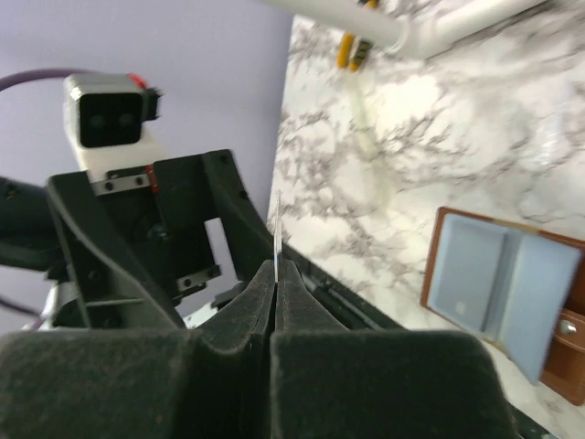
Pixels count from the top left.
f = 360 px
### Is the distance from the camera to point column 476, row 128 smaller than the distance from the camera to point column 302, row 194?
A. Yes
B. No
A

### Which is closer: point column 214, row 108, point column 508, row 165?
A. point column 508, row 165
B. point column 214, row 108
A

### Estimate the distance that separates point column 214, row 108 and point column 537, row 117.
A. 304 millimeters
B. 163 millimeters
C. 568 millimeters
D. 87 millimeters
C

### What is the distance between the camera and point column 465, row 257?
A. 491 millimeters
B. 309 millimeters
B

